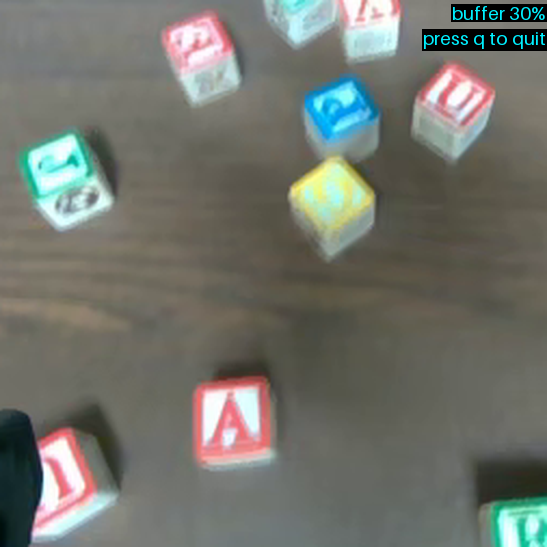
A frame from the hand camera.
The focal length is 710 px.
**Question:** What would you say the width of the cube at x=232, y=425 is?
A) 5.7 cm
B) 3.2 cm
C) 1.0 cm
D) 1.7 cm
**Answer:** B

